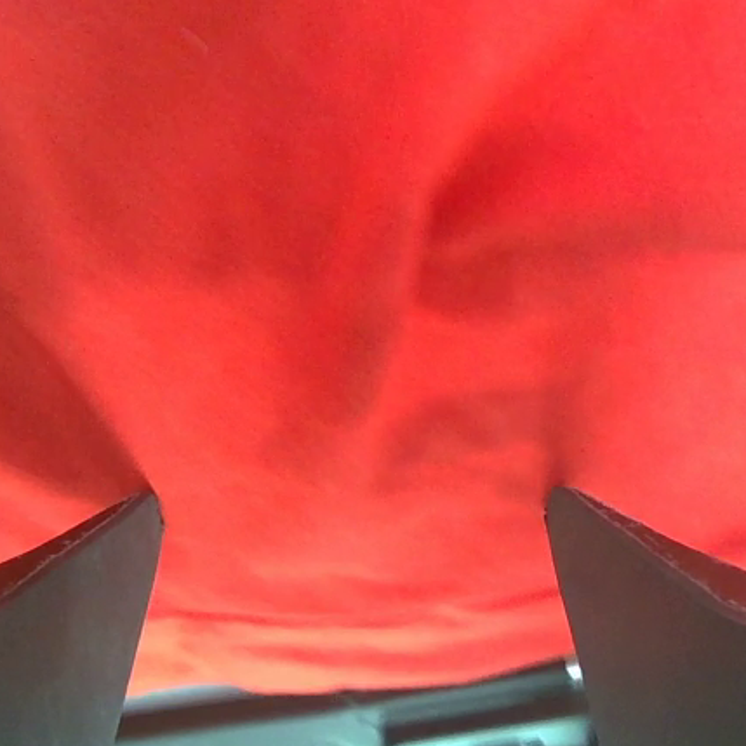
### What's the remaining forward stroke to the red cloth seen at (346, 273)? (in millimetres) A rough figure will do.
16

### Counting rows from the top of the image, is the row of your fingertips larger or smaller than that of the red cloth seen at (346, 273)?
larger

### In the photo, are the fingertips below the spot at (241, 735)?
no

